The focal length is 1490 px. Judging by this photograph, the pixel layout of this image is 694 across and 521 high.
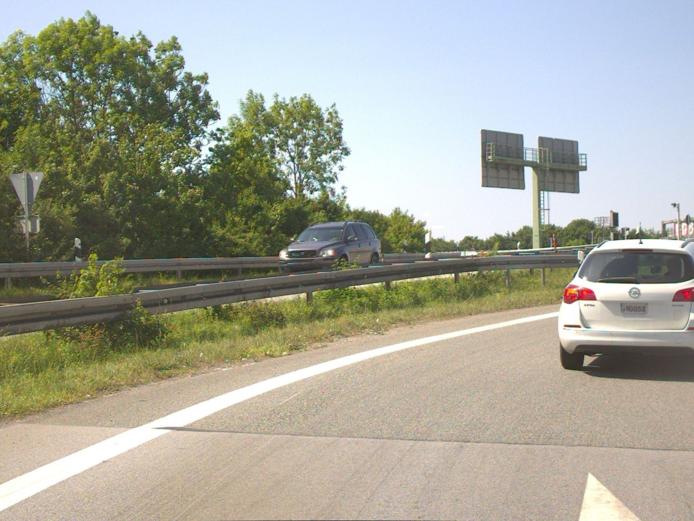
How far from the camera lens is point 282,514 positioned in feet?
26.5

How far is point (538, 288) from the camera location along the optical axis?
34.2 m

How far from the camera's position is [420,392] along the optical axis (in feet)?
46.8

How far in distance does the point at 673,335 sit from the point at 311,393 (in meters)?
3.90

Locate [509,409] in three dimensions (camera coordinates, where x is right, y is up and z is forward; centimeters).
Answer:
(142, -129, 1305)

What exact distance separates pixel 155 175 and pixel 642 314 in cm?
2975

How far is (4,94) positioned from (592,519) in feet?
123

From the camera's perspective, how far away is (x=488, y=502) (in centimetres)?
858

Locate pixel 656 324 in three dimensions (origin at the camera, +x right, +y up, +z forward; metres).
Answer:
(3.16, -0.65, 15.23)

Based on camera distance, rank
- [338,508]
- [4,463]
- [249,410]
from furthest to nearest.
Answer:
[249,410]
[4,463]
[338,508]

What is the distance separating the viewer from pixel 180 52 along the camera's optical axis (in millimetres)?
54014

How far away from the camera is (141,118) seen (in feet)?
163

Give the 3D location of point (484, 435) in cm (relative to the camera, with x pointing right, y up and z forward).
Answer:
(104, -132, 1130)

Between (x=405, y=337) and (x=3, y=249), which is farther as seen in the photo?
(x=3, y=249)

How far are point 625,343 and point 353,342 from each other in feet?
18.0

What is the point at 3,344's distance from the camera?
55.1ft

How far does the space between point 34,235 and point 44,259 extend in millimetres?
928

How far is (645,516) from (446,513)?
1.11m

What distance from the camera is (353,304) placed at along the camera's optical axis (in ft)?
87.6

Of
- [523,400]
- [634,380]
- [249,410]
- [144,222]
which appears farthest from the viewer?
[144,222]

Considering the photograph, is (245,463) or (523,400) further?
(523,400)

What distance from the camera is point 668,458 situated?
10517 mm
